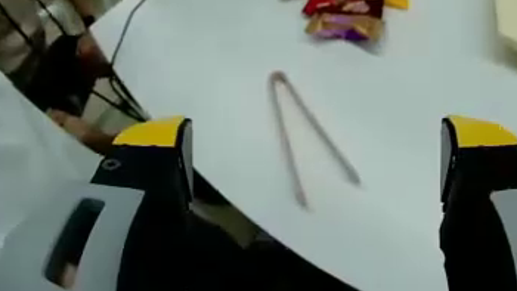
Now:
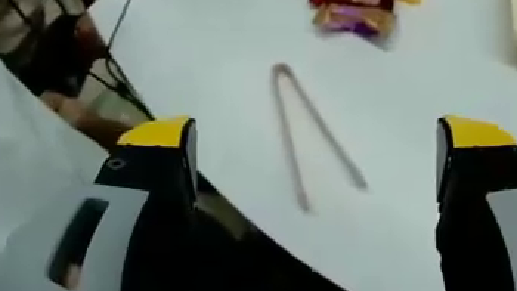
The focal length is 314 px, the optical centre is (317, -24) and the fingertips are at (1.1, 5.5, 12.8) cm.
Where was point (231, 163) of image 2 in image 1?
[230, 166]
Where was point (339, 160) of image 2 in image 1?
[335, 160]
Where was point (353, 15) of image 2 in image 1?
[344, 23]
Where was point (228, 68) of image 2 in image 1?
[226, 79]
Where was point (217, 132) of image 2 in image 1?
[217, 140]
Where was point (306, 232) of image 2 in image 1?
[305, 228]
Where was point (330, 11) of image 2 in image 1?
[322, 20]
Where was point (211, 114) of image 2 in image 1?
[211, 124]
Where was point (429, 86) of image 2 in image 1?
[419, 88]
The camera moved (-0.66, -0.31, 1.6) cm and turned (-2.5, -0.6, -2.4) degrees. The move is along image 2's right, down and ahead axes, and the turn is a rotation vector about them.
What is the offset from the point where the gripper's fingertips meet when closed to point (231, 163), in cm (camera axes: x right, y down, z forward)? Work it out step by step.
In image 1: (230, 166)
Lens distortion: too large to triangulate
Estimated depth ≈ 22.9 cm
Right of the camera ≈ -7.4 cm
Down from the camera ≈ 16.1 cm
Offset = (right, down, depth) − fingertips = (-7.4, 16.1, 22.9) − (1.1, 5.5, 12.8) = (-8.5, 10.6, 10.1) cm
Would the fingertips close on that exact spot? no
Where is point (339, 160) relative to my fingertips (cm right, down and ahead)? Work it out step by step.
In image 1: (335, 160)
Lens distortion: significant, but it mostly cancels in the depth
With the camera's turn undone = (335, 160) rotated by (2.5, 0.6, 2.4) degrees = (331, 143)
Shift in y = 143 − 160 = -17 px
Pixels from centre = 143 − (-24) = 167 px
Depth = (focal length × move down − pixels from centre × move ahead) ÷ shift = (314 × (-0.31) − 167 × 1.6) ÷ (-17) = (-97.34 − 267.2) ÷ (-17) = -364.54 ÷ (-17) = 21.4 cm
Right of the camera ≈ 1.7 cm
Down from the camera ≈ 14.3 cm
Offset = (right, down, depth) − fingertips = (1.7, 14.3, 21.4) − (1.1, 5.5, 12.8) = (0.6, 8.8, 8.6) cm
Would the fingertips close on that exact spot? no
